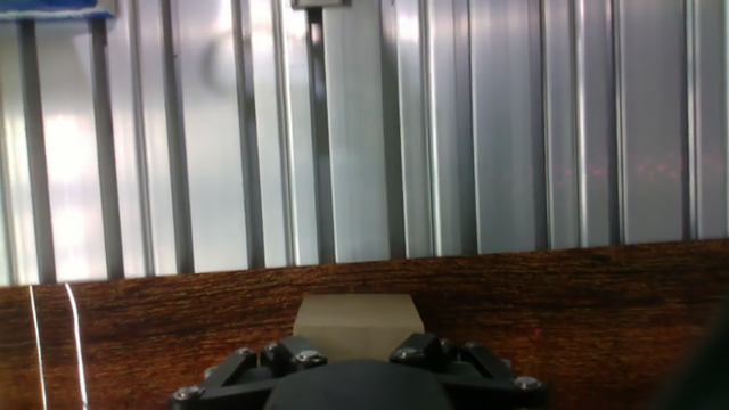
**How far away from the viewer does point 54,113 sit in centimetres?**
29 centimetres.

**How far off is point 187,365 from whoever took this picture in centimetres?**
29 centimetres.

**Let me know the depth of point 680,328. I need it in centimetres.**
28 centimetres.

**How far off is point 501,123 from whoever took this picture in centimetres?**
28 centimetres.

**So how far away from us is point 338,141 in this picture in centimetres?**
29 centimetres.

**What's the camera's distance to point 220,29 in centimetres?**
28 centimetres.

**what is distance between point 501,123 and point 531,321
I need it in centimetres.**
11 centimetres.

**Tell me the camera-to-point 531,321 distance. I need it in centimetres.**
29 centimetres.

